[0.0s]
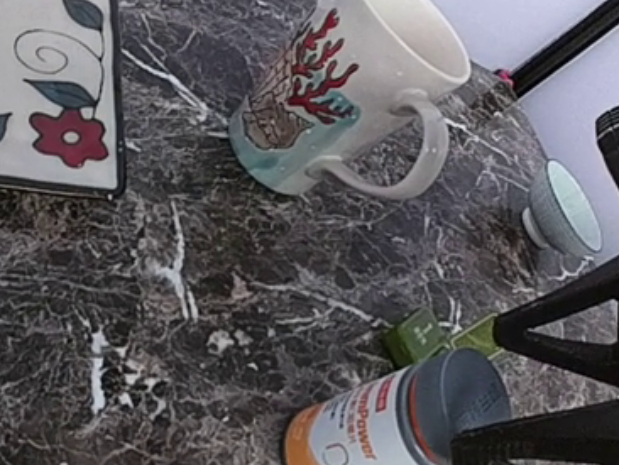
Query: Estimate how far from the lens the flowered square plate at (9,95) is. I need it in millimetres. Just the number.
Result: 269
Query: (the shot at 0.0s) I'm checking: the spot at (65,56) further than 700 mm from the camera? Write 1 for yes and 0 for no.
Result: 0
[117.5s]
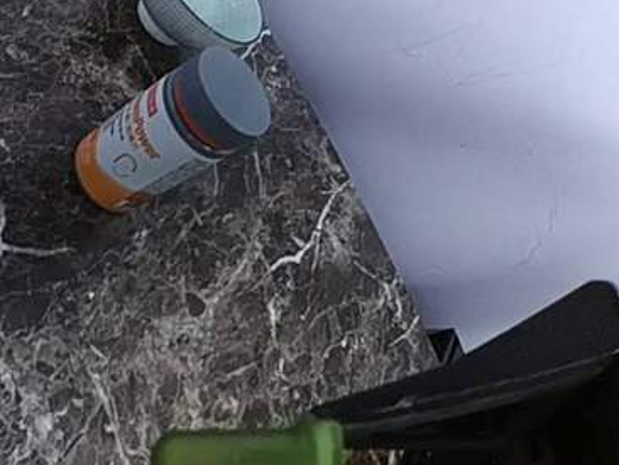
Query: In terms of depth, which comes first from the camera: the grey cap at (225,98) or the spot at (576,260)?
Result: grey cap at (225,98)
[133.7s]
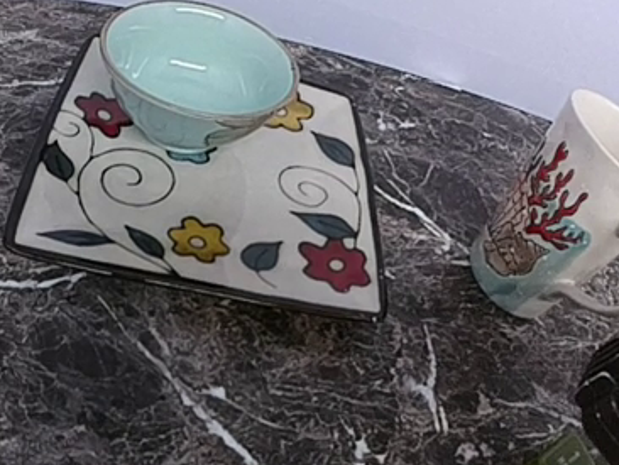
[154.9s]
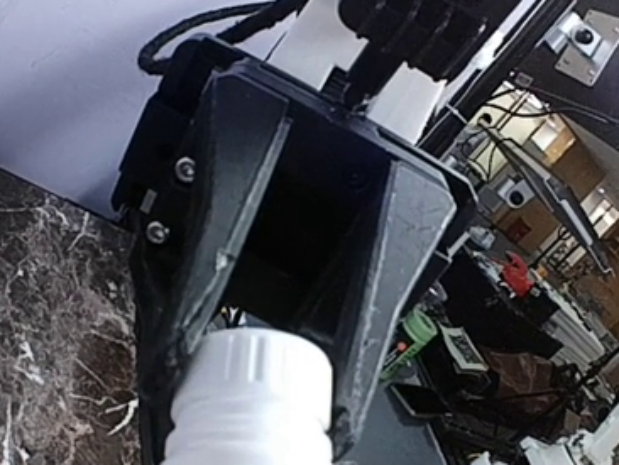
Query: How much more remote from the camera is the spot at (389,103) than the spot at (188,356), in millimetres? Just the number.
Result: 71
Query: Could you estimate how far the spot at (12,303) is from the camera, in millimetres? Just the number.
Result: 464
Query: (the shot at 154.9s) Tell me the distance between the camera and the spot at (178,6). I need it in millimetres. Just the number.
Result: 627
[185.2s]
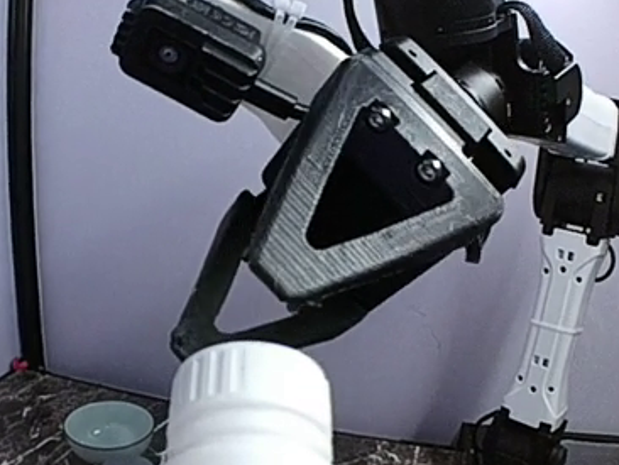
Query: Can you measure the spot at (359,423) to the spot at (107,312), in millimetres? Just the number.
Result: 438
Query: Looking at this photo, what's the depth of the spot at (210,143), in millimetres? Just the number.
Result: 802
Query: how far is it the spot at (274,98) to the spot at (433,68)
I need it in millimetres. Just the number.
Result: 61
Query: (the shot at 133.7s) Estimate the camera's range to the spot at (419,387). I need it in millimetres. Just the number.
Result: 318
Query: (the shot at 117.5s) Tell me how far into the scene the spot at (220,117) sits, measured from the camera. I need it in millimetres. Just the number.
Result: 261
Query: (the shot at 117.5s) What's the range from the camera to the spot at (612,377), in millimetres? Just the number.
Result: 127
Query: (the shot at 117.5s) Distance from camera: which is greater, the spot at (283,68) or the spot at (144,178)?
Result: spot at (283,68)
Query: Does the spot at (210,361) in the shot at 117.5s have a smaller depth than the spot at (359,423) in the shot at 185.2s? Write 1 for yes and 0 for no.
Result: 1
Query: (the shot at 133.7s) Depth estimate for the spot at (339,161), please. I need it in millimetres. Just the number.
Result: 397
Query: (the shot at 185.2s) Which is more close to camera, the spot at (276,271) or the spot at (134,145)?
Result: spot at (276,271)
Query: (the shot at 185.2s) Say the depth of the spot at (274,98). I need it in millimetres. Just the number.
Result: 214
